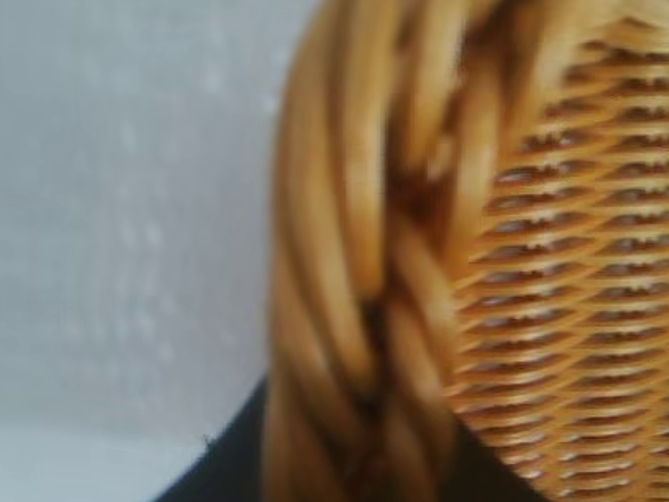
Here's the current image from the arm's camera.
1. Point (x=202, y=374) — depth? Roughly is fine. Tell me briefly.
About 19 cm.
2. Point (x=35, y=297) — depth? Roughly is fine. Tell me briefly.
About 17 cm.
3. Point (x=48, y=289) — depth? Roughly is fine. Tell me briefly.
About 17 cm.
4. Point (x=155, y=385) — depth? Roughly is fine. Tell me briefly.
About 19 cm.
